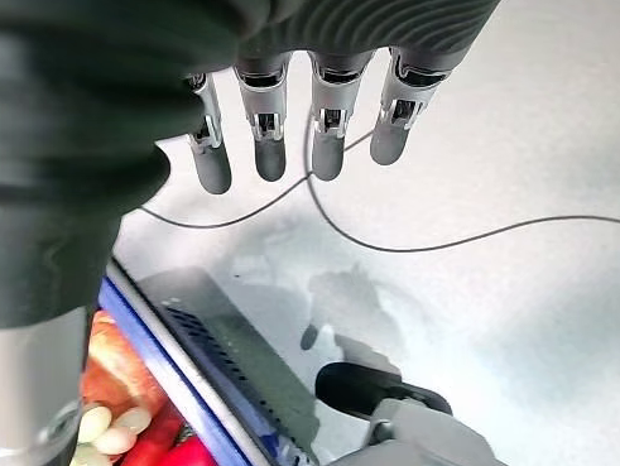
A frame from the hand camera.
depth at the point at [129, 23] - 4.8 cm.
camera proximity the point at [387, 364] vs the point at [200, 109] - The point at [200, 109].
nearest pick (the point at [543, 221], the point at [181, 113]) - The point at [181, 113].
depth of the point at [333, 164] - 20.3 cm.
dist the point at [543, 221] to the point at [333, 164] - 49.6 cm.
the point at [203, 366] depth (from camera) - 27.0 cm.
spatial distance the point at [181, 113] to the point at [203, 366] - 24.3 cm.
